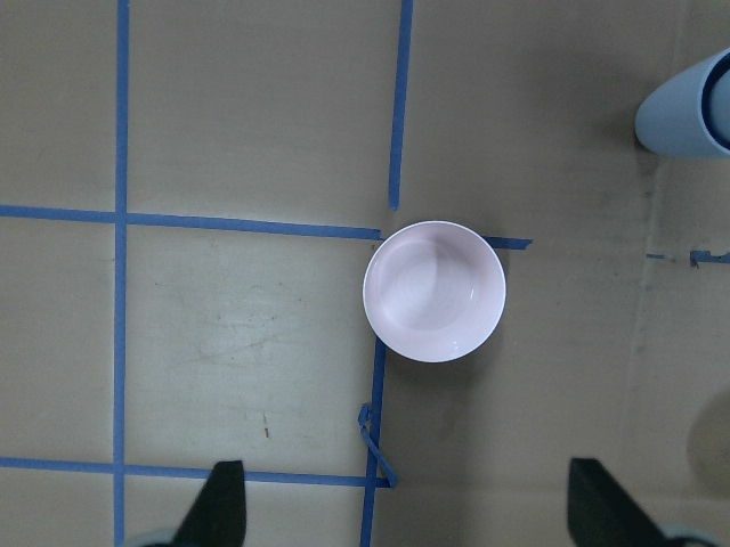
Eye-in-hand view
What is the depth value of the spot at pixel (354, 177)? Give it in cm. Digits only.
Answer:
46.9
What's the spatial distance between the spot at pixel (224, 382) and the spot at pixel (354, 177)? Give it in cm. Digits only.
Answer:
22.5
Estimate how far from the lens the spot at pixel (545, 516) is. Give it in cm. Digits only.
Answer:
52.0
